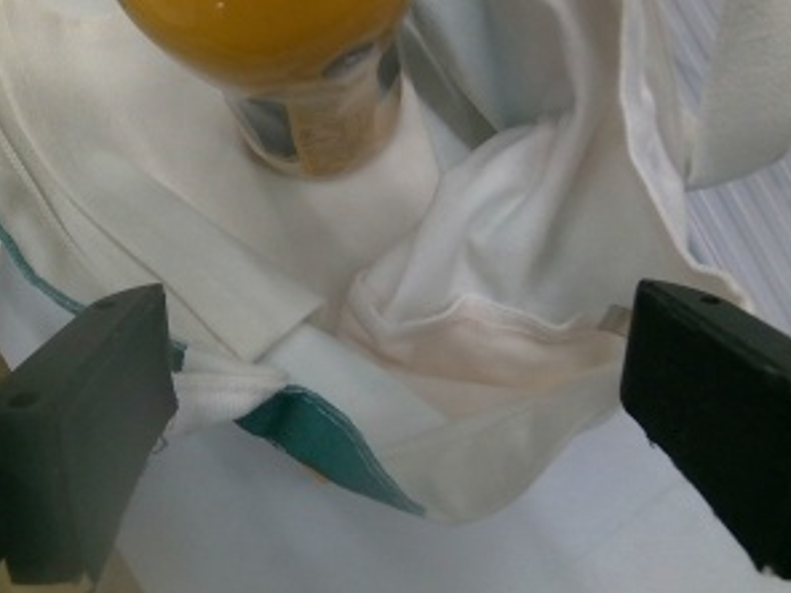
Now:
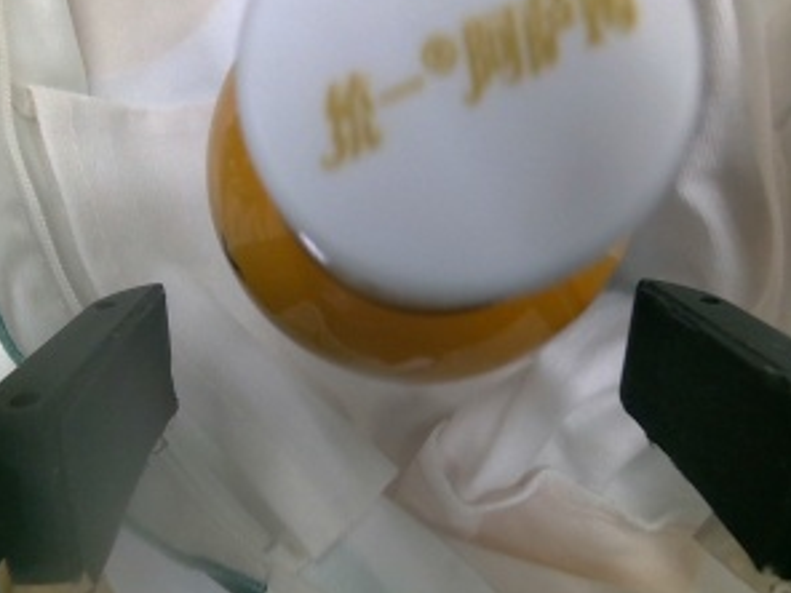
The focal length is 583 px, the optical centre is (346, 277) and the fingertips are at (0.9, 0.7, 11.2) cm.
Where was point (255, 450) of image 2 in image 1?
[189, 276]
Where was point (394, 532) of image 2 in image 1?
[328, 355]
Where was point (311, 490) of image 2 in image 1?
[240, 306]
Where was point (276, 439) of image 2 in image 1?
[208, 268]
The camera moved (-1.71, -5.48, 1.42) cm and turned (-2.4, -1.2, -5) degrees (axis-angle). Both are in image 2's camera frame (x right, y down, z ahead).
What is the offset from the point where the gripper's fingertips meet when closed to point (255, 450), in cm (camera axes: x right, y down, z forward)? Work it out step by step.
Match in image 1: (189, 276)
Lens distortion: small
Corrected for the turn = (189, 276) rotated by (2.4, 1.2, 5) degrees = (204, 239)
Disparity in y = 239 - 450 = -211 px
Pixels from centre = 239 - 277 = -38 px
Depth = (focal length · move down - pixels from centre · move ahead) / disparity = (583 · (-5.48) - (-38) · 1.42) / (-211) = (-3194.84 - (-53.96)) / (-211) = -3140.88 / (-211) = 14.9 cm
Right of the camera = (x - centre x) · depth / focal length = (255 - 346) · 14.9 / 583 = -2.3 cm
Down from the camera = (y - centre y) · depth / focal length = (450 - 277) · 14.9 / 583 = 4.4 cm
Offset = (right, down, depth) - fingertips = (-2.3, 4.4, 14.9) - (0.9, 0.7, 11.2) = (-3.2, 3.7, 3.7) cm
Between the fingers? no
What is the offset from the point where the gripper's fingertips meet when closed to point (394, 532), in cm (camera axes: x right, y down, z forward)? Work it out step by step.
Match in image 1: (328, 355)
Lens distortion: small
Corrected for the turn = (328, 355) rotated by (2.4, 1.2, 5) degrees = (335, 329)
Disparity in y = 329 - 532 = -203 px
Pixels from centre = 329 - 277 = 52 px
Depth = (focal length · move down - pixels from centre · move ahead) / disparity = (583 · (-5.48) - 52 · 1.42) / (-203) = (-3194.84 - 73.84) / (-203) = -3268.68 / (-203) = 16.1 cm
Right of the camera = (x - centre x) · depth / focal length = (394 - 346) · 16.1 / 583 = 1.3 cm
Down from the camera = (y - centre y) · depth / focal length = (532 - 277) · 16.1 / 583 = 7.0 cm
Offset = (right, down, depth) - fingertips = (1.3, 7.0, 16.1) - (0.9, 0.7, 11.2) = (0.4, 6.3, 4.9) cm
Between the fingers? no
